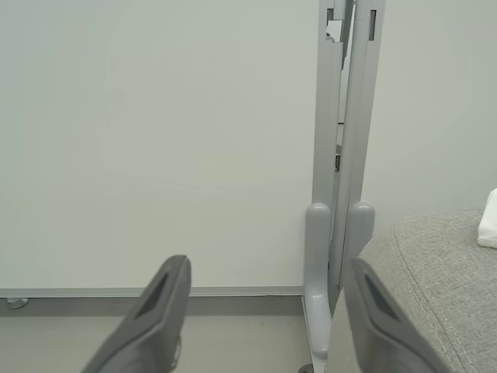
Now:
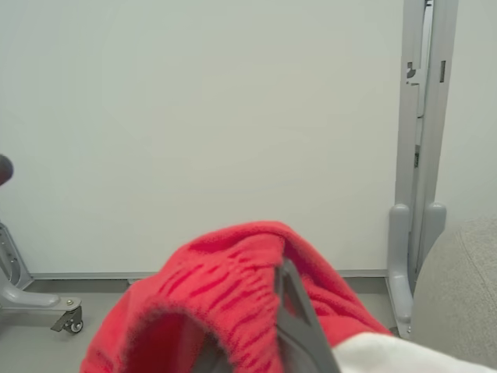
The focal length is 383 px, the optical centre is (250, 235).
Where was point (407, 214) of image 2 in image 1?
[328, 216]
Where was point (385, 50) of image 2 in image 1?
out of view
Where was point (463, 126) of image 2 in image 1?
[397, 103]
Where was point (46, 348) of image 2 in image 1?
out of view
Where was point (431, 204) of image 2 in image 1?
[357, 205]
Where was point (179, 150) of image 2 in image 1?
[17, 116]
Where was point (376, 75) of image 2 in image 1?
[287, 24]
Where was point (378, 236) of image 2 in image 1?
[292, 243]
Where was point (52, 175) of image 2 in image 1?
out of view
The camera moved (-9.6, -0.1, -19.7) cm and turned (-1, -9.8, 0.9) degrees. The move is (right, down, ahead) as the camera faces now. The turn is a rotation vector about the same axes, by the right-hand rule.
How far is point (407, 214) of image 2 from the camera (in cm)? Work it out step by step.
Same point in image 1: (328, 216)
Lens distortion: small
Corrected for the turn = (328, 216) rotated by (1, 9.8, -0.9) degrees = (399, 206)
Disparity in x = 399 - 407 = -8 px, too small to triangulate
Depth by eye ≈ 76.6 cm
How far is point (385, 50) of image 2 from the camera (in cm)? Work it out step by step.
Same point in image 1: out of view, so can't triangulate
Depth by eye ≈ 64.9 cm
